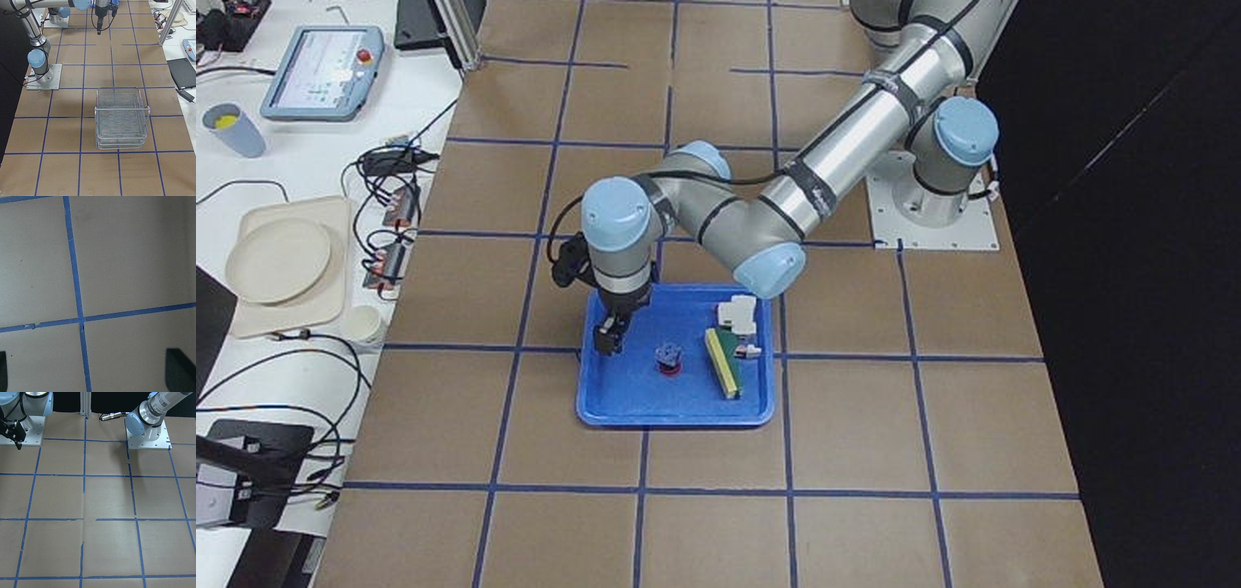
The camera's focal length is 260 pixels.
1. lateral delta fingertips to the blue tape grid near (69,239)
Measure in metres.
0.004m left
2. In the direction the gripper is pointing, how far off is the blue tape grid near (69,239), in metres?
approximately 0.317m
